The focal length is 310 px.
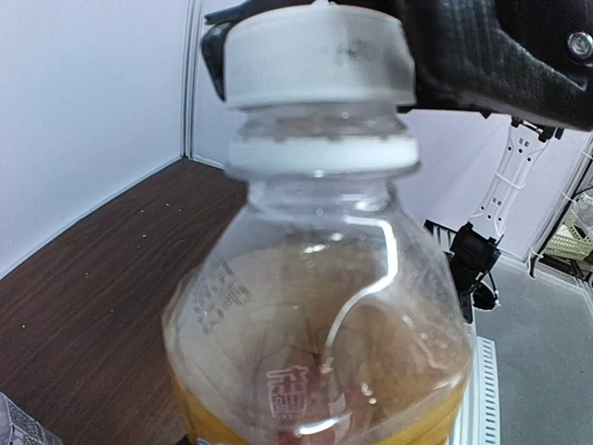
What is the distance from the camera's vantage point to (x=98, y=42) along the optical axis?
0.440 m

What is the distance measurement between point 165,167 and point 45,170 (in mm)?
352

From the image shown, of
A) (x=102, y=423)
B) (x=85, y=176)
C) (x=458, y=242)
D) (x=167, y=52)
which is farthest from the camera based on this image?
(x=167, y=52)

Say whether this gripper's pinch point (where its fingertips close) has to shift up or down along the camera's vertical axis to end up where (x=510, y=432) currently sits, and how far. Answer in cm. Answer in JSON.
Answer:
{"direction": "down", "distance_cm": 24.0}

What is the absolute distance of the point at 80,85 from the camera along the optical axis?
447mm

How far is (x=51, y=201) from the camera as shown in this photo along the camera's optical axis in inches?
18.53

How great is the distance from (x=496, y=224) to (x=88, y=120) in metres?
0.782

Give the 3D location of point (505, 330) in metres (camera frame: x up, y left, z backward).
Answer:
(-0.187, -0.383, -0.489)

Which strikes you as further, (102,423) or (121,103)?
(121,103)

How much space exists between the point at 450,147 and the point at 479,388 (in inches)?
19.96

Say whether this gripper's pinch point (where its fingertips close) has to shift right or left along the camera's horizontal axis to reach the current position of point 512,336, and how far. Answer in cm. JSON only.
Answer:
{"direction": "right", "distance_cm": 39.5}

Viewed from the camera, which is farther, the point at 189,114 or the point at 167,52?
the point at 189,114

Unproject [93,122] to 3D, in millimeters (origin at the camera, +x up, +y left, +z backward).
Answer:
(224, 435, -513)

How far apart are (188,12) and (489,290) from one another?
0.975 metres

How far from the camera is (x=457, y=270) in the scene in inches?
20.81

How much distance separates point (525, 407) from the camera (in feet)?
1.165

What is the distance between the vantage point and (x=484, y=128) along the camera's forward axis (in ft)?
1.933

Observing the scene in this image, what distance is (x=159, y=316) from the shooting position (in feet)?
1.335

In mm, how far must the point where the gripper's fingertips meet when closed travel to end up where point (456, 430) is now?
376

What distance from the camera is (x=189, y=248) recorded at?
1.749ft

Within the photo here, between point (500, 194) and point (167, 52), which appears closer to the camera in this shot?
point (500, 194)

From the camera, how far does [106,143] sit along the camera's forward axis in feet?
1.864

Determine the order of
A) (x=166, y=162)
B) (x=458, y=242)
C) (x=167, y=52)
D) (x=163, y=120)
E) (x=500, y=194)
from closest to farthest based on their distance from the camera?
(x=500, y=194) → (x=458, y=242) → (x=167, y=52) → (x=163, y=120) → (x=166, y=162)

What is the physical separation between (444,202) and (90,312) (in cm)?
77.0

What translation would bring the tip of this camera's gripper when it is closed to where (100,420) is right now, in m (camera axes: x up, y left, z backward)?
(-0.167, 0.240, -0.171)

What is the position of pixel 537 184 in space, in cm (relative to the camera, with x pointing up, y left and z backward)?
(11.2, -54.7, -58.5)

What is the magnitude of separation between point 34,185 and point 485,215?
796mm
